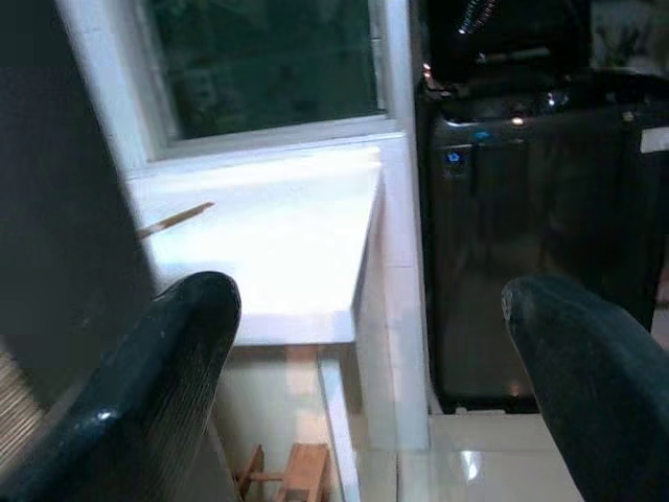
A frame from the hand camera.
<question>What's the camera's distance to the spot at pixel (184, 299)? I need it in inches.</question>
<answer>approximately 3.2 inches</answer>
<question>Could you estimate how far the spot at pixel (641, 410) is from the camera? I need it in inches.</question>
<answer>approximately 2.4 inches</answer>
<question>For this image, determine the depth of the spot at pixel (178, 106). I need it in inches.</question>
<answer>approximately 38.8 inches</answer>
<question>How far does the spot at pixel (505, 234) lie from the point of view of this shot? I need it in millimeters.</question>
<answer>approximately 1027 millimeters</answer>
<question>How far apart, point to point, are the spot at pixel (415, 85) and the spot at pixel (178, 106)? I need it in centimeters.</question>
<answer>approximately 54.3 centimeters</answer>
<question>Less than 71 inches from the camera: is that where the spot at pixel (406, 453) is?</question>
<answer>yes</answer>
